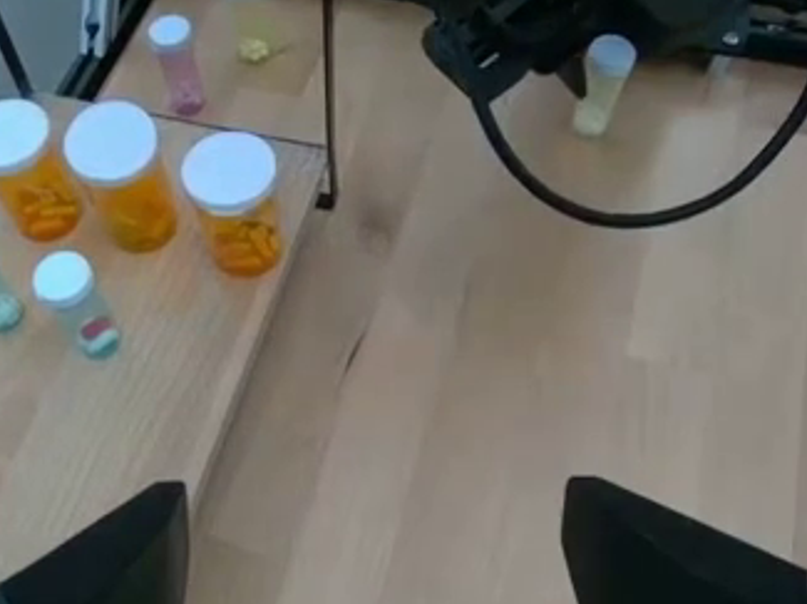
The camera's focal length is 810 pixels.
Input: is the white cap at x=229, y=162 thinner than 2 centimetres across
Output: No
